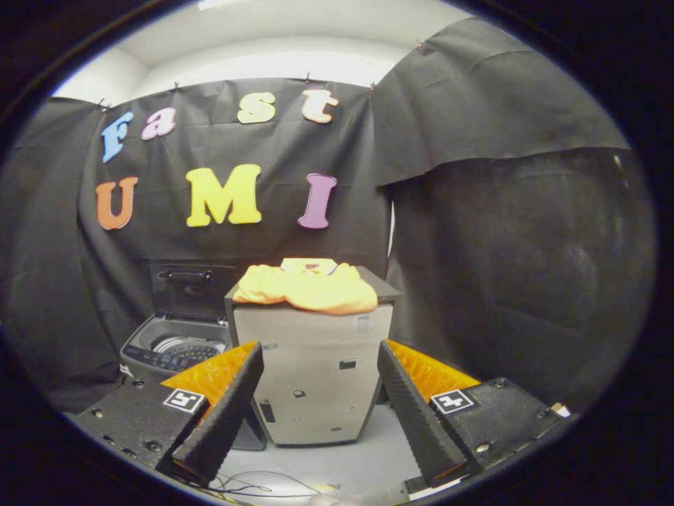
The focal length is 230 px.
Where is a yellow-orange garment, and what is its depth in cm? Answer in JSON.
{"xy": [335, 294], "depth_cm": 44.5}
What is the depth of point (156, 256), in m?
0.909
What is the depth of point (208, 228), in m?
0.951
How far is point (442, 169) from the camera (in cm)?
62.6
